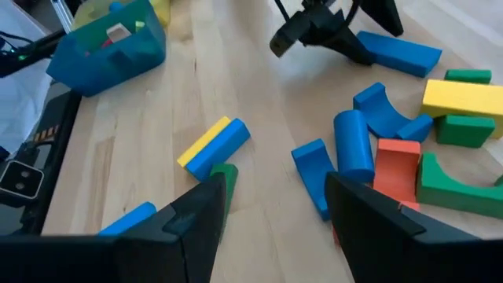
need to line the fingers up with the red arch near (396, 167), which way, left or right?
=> Right.
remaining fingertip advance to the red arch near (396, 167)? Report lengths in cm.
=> 8.7 cm.
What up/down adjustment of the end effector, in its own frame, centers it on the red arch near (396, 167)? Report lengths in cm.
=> Down by 3.5 cm.
